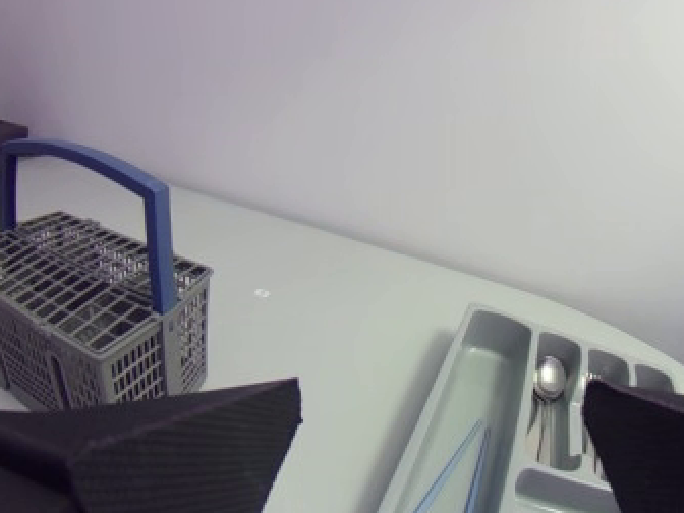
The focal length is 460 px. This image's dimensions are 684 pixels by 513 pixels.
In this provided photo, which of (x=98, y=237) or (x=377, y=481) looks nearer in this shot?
(x=377, y=481)

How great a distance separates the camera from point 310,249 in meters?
0.752

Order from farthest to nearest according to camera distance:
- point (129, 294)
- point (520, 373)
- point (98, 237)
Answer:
point (520, 373)
point (98, 237)
point (129, 294)

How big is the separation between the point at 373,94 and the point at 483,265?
0.354m

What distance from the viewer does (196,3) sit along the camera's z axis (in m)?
0.786

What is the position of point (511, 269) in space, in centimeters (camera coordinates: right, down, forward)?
(29.6, 2.3, 77.3)

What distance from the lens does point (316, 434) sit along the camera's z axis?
1.291 feet

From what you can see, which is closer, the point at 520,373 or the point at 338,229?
the point at 520,373

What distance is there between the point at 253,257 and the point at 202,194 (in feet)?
0.908

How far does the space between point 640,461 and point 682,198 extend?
0.782 meters

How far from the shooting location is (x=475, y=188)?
2.454ft

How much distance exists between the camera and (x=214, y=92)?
83.6cm

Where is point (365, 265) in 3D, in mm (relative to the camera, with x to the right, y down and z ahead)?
(37, 15, 738)

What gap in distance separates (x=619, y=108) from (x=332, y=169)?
50.3cm

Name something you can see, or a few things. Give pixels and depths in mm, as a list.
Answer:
- organizer (424,489): 346 mm

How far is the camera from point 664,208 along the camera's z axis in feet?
2.124

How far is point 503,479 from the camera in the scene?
0.320 m

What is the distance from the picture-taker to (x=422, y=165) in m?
0.764
